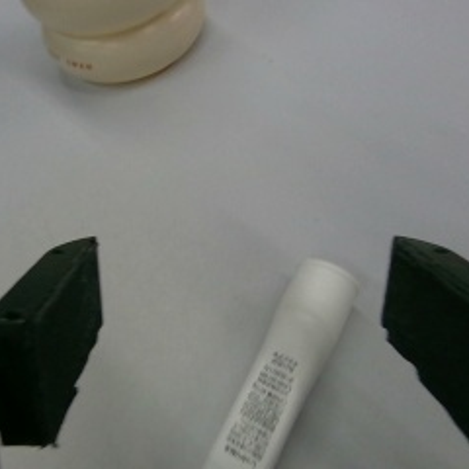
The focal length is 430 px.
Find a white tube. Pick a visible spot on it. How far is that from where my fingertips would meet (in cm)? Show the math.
Where the fingertips would meet: pixel (238, 258), depth ≈ 11.2 cm
White tube: pixel (284, 368), depth ≈ 13.9 cm
Ahead = object depth − fingertip depth = 13.9 − 11.2 = 2.7 cm
Right of the fingertips ≈ 1.7 cm
Down from the fingertips ≈ 3.7 cm
Distance = √(ahead² + right² + down²) = √(2.7² + 1.7² + 3.7²) = 4.9 cm
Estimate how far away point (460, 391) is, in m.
0.074
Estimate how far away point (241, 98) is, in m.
0.238
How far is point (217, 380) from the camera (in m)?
0.161
